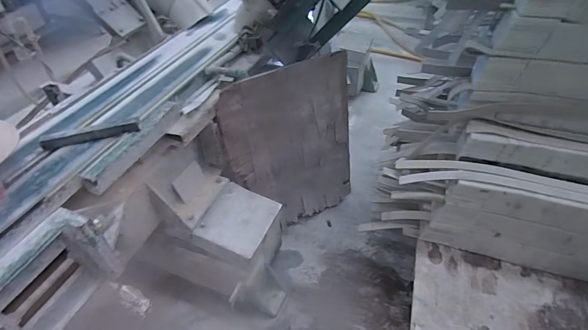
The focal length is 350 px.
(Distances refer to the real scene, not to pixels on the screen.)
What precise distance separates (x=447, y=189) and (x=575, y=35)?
0.520m

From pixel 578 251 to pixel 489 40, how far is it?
27.47 inches

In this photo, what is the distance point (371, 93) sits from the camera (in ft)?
8.099

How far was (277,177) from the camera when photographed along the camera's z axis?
1.525 metres

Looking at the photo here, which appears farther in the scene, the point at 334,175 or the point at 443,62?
the point at 334,175

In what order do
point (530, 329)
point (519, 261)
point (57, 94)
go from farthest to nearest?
1. point (57, 94)
2. point (519, 261)
3. point (530, 329)

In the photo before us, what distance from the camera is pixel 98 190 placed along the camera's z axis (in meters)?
0.918

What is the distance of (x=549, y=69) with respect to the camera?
0.979 metres

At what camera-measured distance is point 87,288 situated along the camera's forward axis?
36.44 inches

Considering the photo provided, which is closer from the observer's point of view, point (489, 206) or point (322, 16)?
point (489, 206)

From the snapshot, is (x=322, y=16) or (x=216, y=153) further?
(x=216, y=153)

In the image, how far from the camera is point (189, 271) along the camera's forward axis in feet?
4.224

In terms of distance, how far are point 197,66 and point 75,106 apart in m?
0.442

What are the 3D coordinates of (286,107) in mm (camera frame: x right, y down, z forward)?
(-32, -226, 1369)

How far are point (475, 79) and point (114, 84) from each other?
123.2 cm

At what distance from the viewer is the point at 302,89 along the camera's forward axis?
1353 mm

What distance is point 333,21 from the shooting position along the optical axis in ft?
4.018

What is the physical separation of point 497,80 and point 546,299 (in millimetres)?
707

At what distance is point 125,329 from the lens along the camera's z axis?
1.377 meters

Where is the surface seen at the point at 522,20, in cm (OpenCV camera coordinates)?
(58.8, -37.4, 91.5)

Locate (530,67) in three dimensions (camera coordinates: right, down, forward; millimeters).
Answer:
(657, -272, 991)

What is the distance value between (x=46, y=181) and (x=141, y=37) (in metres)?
1.048

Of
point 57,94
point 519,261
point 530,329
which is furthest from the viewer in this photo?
point 57,94
